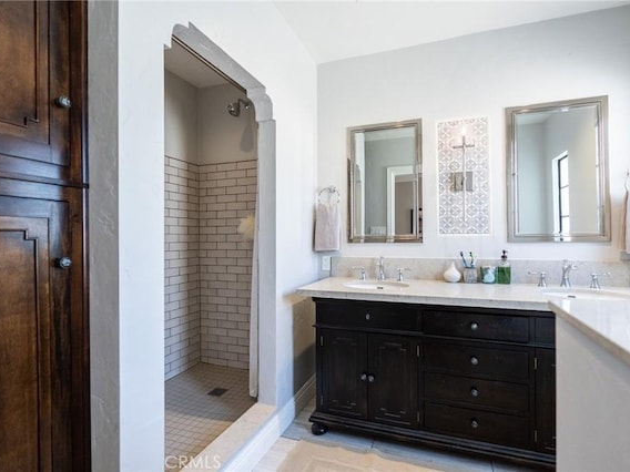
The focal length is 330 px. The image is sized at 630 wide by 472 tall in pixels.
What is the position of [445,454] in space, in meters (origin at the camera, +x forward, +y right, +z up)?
(1.81, 0.73, -1.23)

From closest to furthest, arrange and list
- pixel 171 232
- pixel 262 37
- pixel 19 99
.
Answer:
pixel 19 99, pixel 262 37, pixel 171 232

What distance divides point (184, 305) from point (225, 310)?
0.35 m

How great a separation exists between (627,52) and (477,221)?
53.5 inches

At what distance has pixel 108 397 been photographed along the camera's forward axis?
1073 mm

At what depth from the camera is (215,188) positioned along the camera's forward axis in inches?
123

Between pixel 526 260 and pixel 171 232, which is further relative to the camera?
pixel 171 232

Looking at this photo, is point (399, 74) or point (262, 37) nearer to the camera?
point (262, 37)

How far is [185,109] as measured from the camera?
3.04 m

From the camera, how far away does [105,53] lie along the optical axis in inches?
42.6

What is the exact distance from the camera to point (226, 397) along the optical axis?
2.45 metres

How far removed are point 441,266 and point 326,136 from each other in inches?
54.1

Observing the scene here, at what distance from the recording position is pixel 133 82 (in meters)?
1.12

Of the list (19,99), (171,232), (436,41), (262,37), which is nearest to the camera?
(19,99)

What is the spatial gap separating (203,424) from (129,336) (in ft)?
4.27

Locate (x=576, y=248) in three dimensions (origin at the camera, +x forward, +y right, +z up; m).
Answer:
(2.07, 1.70, -0.08)

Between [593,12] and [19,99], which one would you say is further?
[593,12]

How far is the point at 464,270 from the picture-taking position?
7.39 feet

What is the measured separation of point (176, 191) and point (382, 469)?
8.29 ft

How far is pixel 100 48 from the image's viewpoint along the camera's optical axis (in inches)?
42.9

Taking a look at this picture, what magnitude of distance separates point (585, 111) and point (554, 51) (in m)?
0.46

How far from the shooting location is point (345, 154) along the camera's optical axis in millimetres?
2644

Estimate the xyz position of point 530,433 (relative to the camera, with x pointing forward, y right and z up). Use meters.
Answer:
(1.61, 1.09, -1.00)
